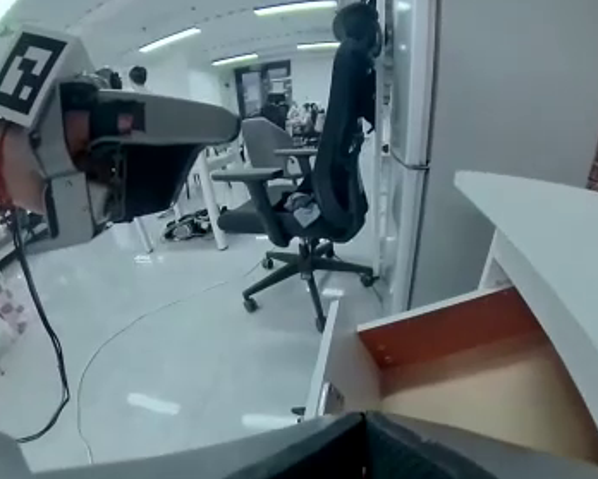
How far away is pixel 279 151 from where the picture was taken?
4.434 feet

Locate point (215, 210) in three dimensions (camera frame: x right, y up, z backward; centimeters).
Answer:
(-54.4, 19.5, -174.2)

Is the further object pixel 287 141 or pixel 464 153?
pixel 287 141

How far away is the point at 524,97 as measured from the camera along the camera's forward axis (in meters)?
0.427

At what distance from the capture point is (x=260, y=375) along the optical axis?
2.827ft

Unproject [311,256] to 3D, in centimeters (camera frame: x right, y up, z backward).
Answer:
(6.0, -8.1, -124.7)

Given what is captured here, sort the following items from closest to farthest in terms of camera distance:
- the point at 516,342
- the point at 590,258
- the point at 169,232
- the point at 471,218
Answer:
the point at 590,258 < the point at 516,342 < the point at 471,218 < the point at 169,232

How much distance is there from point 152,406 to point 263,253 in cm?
108.2

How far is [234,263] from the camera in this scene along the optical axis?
5.366ft

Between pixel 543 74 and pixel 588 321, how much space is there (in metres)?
0.687

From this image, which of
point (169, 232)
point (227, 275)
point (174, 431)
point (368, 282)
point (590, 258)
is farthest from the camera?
point (169, 232)

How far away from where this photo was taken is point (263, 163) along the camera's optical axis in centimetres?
186.9

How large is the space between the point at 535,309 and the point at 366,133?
1078mm

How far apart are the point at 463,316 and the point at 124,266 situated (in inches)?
86.11

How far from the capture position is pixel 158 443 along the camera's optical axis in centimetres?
65.9

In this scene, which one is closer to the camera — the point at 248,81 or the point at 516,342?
the point at 516,342

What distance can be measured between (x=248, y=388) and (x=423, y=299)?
0.669 metres

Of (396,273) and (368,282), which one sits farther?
(368,282)

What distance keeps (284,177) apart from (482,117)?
1489 mm

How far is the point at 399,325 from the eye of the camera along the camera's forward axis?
1.023ft

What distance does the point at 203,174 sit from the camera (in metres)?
1.628

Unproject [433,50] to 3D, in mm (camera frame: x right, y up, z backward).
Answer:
(256, 417, -454)

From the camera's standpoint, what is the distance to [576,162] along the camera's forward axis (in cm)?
43.4
